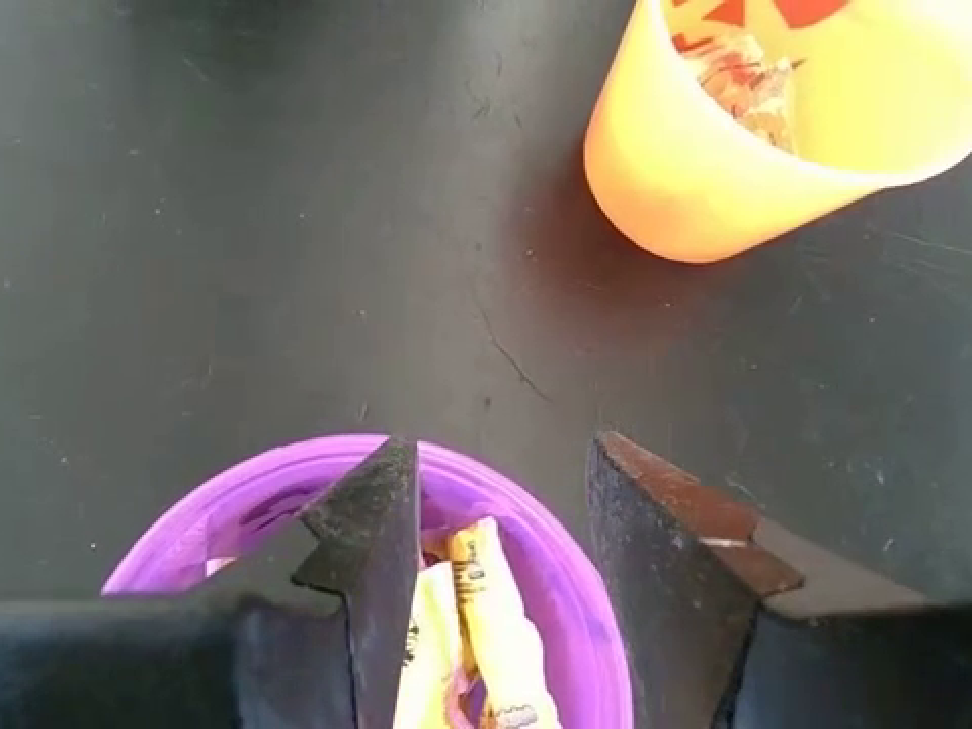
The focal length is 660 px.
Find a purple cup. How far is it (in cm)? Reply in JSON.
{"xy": [250, 499], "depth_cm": 18.1}
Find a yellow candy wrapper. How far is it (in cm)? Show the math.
Position in the image: (507, 646)
Edge pixels: (468, 635), (530, 621)
Size in the image = √((530 - 468)² + (635 - 621)²) = 64 px
Real size ≈ 1.9 cm
Distance = focal length × real size / size in the image = 660 × 1.9 / 64 = 19.6 cm
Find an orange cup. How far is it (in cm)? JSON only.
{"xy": [902, 61], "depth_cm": 28.8}
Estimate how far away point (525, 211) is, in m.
0.33
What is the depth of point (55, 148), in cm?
30.6
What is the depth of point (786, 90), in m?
0.32
